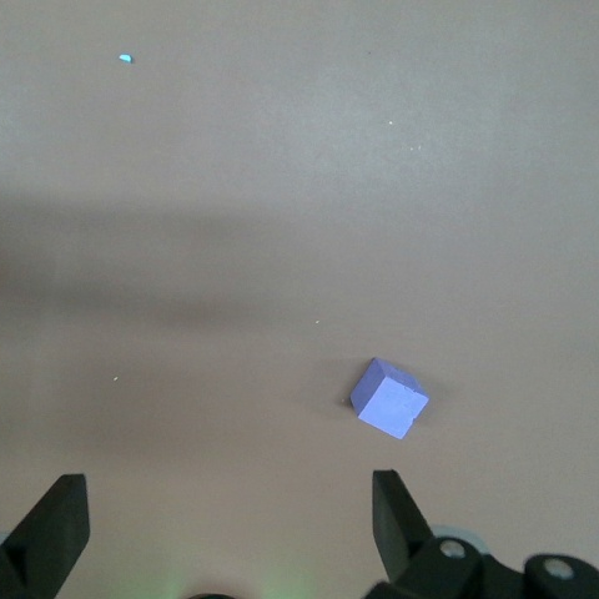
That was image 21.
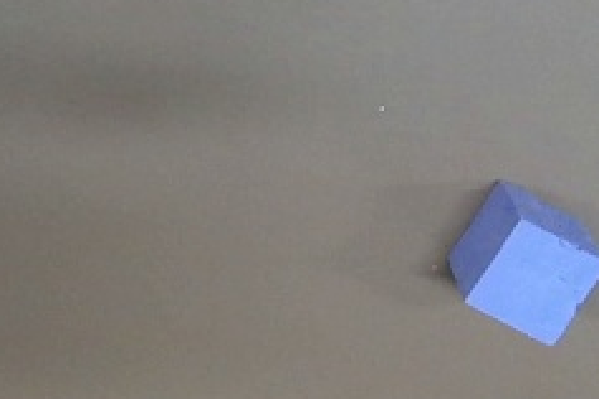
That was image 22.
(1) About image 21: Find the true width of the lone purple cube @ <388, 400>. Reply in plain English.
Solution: To grasp the lone purple cube @ <388, 400>, the gripper must open about 78mm.
